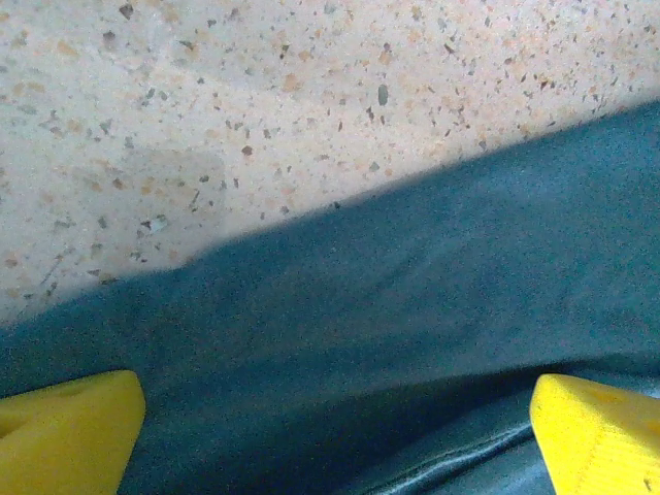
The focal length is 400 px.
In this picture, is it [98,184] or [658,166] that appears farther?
[658,166]

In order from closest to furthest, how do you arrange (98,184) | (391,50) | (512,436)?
(98,184), (391,50), (512,436)

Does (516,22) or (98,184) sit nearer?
(98,184)

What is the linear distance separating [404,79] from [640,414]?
94 mm

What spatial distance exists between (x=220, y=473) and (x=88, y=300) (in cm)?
5.4

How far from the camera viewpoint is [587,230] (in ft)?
0.46

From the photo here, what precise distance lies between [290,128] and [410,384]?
81 mm

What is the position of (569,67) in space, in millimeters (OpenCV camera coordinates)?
(82, -61, 136)

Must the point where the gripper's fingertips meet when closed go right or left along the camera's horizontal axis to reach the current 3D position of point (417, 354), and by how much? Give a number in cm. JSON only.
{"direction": "right", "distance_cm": 2.5}

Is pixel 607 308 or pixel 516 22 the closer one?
pixel 516 22

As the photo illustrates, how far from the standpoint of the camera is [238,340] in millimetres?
99

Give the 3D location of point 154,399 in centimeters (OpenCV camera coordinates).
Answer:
(-4.1, 3.6, 9.4)

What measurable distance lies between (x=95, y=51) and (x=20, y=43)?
0.01 m

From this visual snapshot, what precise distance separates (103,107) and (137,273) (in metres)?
0.04

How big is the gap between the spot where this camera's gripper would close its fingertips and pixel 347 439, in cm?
3.0

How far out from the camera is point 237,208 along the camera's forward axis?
0.10 metres

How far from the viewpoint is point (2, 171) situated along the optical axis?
0.267ft

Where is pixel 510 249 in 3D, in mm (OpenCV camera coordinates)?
(58, 1, 128)

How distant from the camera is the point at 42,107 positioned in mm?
82

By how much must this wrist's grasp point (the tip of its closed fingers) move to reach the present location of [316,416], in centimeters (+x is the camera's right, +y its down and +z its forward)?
(-0.5, 1.2, 1.6)

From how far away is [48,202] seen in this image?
8.5 cm

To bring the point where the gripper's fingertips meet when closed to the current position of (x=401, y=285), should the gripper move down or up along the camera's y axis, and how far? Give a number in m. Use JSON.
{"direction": "up", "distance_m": 0.023}

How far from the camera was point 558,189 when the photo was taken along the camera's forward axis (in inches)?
5.22

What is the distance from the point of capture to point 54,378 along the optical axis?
8.5 cm

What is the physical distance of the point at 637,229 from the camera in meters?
0.15

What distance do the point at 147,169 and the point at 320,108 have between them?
4.5 cm

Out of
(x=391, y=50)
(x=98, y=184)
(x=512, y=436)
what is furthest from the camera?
(x=512, y=436)
